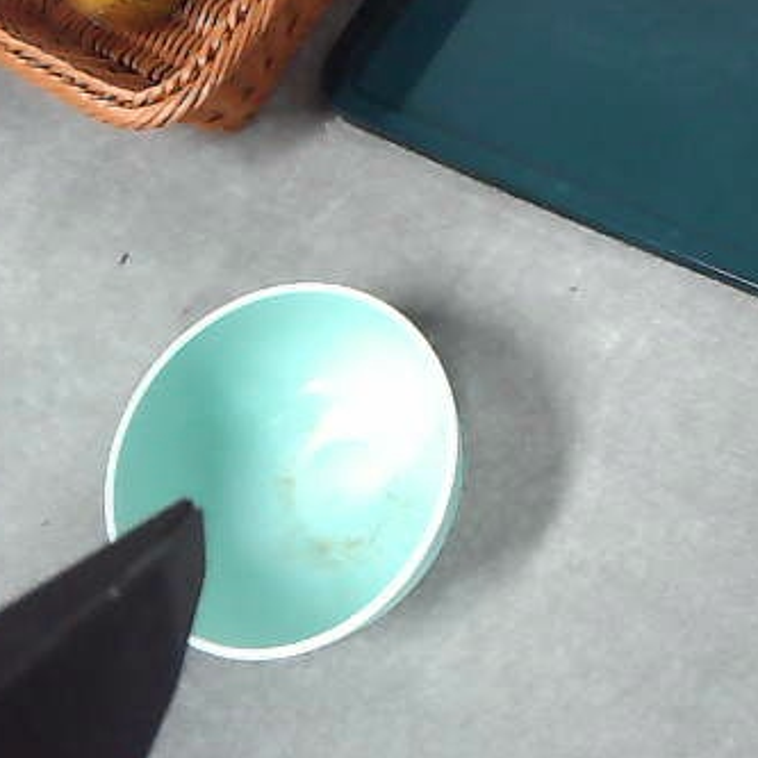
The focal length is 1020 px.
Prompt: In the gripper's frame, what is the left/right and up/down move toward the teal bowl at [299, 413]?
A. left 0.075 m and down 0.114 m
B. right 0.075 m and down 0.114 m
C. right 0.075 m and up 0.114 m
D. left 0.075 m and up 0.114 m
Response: A. left 0.075 m and down 0.114 m

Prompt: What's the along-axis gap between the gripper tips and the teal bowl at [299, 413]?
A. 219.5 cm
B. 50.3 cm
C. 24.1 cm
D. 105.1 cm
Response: C. 24.1 cm

